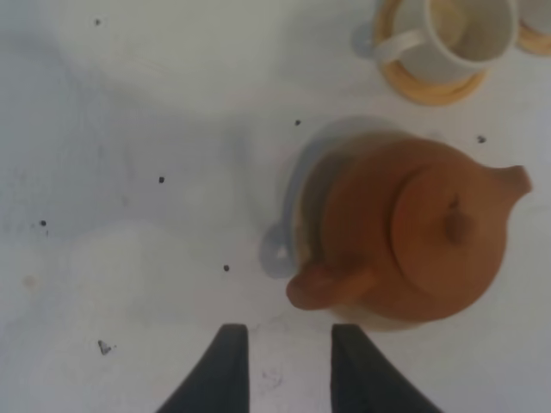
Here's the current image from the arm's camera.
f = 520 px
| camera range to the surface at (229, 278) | 10.8 inches |
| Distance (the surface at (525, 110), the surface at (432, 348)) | 6.3 inches |
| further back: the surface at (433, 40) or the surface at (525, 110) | the surface at (525, 110) |
